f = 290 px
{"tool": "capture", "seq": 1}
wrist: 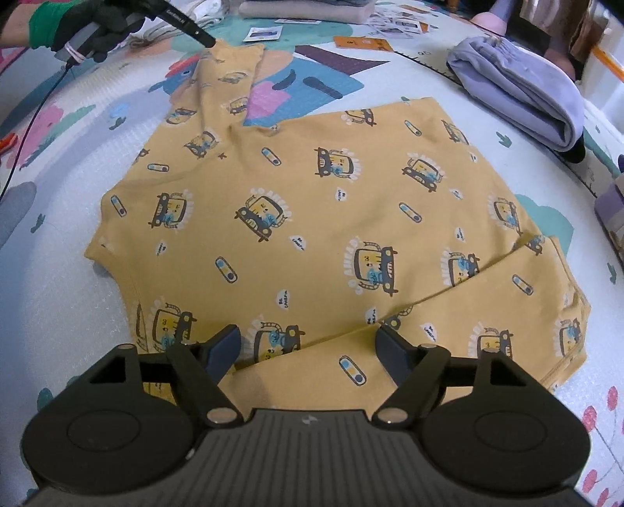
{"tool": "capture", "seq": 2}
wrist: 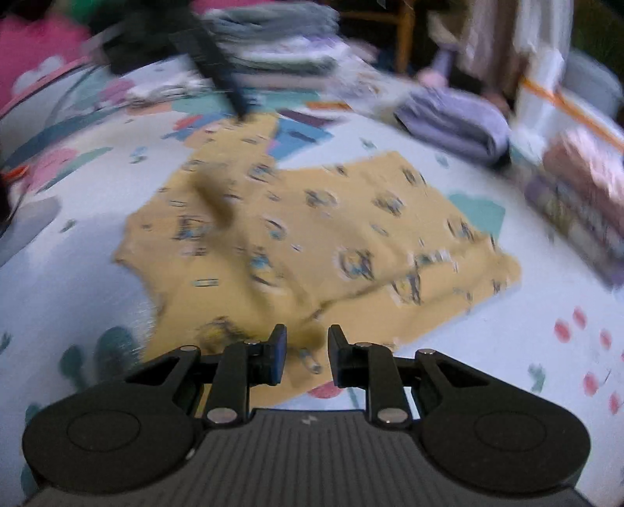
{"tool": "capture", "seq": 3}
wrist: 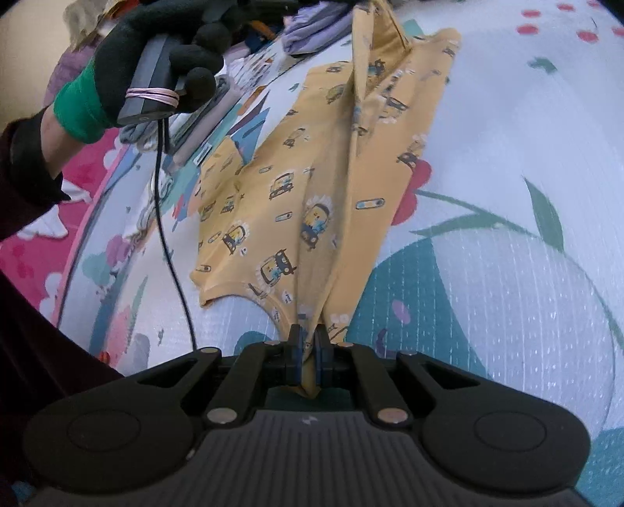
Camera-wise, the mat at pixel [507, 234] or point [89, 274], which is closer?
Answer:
mat at pixel [507, 234]
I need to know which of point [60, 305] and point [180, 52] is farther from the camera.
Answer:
point [60, 305]
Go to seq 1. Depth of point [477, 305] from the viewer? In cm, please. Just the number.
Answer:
16.2
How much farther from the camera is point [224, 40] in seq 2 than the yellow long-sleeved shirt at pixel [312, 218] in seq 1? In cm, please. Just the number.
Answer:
28.7
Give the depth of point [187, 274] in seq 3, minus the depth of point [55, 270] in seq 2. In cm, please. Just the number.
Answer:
14.3
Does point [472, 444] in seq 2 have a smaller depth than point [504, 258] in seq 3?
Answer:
yes
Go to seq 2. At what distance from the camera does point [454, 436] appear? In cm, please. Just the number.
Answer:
4.4
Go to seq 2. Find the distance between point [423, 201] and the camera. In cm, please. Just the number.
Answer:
29.9
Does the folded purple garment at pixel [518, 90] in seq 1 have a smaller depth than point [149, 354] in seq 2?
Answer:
no
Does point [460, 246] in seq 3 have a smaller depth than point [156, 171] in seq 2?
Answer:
yes
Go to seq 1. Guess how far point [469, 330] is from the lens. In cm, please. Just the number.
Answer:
15.6
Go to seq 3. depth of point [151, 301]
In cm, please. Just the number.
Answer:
42.6
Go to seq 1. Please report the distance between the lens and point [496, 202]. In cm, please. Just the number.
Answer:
19.8
